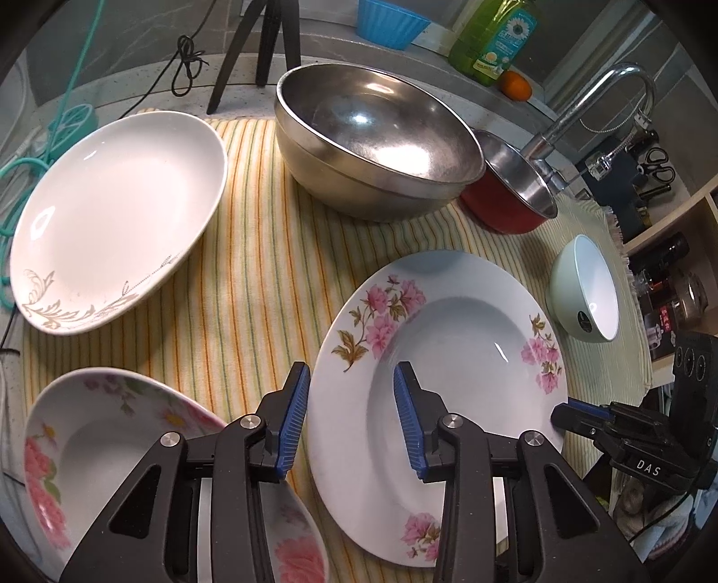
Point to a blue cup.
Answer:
(390, 22)

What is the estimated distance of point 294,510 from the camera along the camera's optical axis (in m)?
0.089

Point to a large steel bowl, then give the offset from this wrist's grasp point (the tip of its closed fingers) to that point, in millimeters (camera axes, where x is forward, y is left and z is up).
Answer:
[377,139], offset (61, -18, 160)

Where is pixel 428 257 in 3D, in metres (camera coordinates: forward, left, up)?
(0.165, -0.046, 0.025)

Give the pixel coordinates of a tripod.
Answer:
(269, 46)

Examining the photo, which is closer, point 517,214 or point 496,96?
point 517,214

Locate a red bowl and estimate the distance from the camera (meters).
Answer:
[512,192], 0.178 meters

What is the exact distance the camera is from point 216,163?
143 millimetres

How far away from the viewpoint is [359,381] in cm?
12.8

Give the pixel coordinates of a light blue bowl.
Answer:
(588, 292)

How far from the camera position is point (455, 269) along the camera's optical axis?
17.0cm

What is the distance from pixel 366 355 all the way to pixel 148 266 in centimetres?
13.8

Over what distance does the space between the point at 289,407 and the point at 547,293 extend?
27.6 centimetres

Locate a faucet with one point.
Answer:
(579, 112)

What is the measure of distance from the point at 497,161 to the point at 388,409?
0.263 meters

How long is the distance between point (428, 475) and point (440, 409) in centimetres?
2.4

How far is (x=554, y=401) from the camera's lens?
162 millimetres

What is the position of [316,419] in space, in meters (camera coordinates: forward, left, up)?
(0.112, 0.017, -0.053)

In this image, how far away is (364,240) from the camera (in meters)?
0.182

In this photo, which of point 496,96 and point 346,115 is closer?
point 346,115

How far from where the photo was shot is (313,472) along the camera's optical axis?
101mm

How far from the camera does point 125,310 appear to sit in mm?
94

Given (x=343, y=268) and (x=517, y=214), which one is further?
(x=517, y=214)
